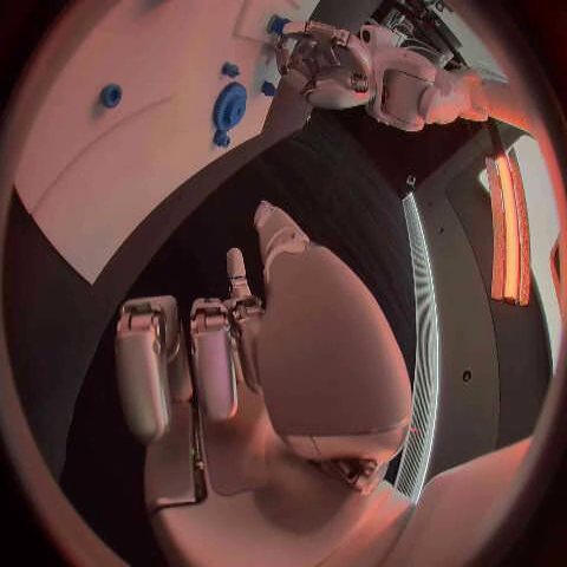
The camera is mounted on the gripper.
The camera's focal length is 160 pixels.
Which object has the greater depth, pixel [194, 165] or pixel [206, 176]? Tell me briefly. pixel [206, 176]
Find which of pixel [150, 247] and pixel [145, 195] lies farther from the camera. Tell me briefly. Probably pixel [150, 247].
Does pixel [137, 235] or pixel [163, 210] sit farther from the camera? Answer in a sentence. I'd go with pixel [163, 210].
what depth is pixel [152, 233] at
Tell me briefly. Approximately 0.200 m.
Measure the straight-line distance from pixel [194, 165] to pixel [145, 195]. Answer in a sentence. The distance is about 0.087 m.
